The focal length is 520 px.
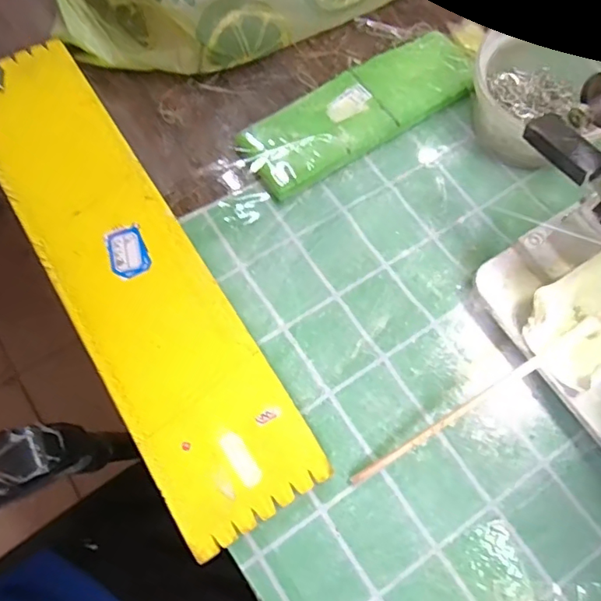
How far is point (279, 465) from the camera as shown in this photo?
270 mm

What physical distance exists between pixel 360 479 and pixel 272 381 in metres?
0.070

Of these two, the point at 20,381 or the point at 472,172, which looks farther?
the point at 20,381

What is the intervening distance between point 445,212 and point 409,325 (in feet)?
0.281

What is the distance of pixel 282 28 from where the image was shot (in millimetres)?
372

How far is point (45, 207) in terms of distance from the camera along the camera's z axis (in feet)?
1.050

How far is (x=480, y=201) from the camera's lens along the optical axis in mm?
349

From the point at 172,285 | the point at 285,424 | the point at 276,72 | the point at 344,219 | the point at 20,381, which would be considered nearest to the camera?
the point at 285,424

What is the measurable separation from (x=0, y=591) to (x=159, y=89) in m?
0.379

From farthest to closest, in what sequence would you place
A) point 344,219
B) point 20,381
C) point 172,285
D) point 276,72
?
1. point 20,381
2. point 276,72
3. point 344,219
4. point 172,285

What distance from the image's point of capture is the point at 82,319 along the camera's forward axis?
29.5 centimetres

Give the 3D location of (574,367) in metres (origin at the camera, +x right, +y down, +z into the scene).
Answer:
(0.147, 0.036, 0.280)

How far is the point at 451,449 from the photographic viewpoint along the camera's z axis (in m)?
0.289

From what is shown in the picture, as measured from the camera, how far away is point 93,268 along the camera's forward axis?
1.000ft

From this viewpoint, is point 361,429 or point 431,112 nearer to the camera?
point 361,429

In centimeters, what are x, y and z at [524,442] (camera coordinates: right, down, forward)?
(12.5, 7.9, 29.1)

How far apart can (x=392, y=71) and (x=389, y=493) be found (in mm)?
283

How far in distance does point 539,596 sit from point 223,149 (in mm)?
321

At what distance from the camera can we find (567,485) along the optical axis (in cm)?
28.4

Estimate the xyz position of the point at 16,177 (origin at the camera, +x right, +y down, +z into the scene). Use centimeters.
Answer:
(-17.9, -7.8, 33.0)

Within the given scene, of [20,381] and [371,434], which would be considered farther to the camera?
[20,381]

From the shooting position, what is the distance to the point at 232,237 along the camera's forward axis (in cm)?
32.9

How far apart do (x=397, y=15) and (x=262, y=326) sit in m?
0.276
